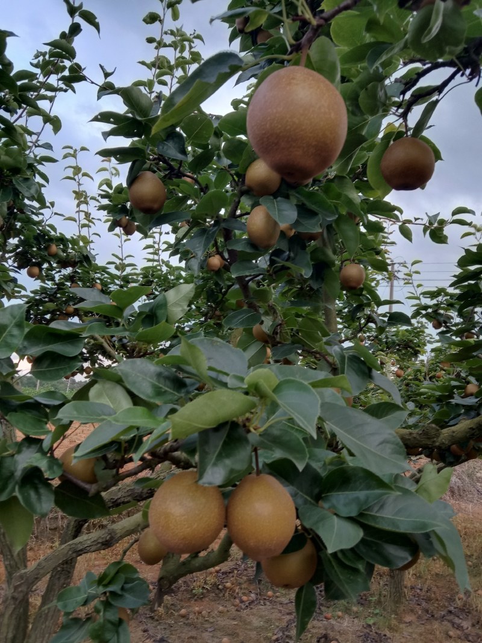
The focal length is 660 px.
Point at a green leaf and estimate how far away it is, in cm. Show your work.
Location: (198, 88)
Edges: (152, 130), (237, 53)
Size in the image = sqrt((237 - 152)^2 + (130 - 53)^2) = 115 px
Physical size: about 11.0 cm
Depth = focal length * physical size / size in the image = 660 * 11.0 / 115 = 63.1 cm
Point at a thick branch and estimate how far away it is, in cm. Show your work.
Location: (78, 549)
Edges: (12, 583), (142, 517)
Size in the image = sqrt((142 - 12)^2 + (583 - 517)^2) = 146 px
Physical size: about 26.2 cm
Depth = focal length * physical size / size in the image = 660 * 26.2 / 146 = 118.4 cm
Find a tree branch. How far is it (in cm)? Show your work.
Location: (189, 566)
Edges: (157, 584), (232, 542)
Size in the image = sqrt((232 - 157)^2 + (584 - 542)^2) = 86 px
Physical size: about 16.5 cm
Depth = focal length * physical size / size in the image = 660 * 16.5 / 86 = 126.6 cm
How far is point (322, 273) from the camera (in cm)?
120.5
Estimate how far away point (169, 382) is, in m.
0.69
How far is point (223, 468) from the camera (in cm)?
59.6
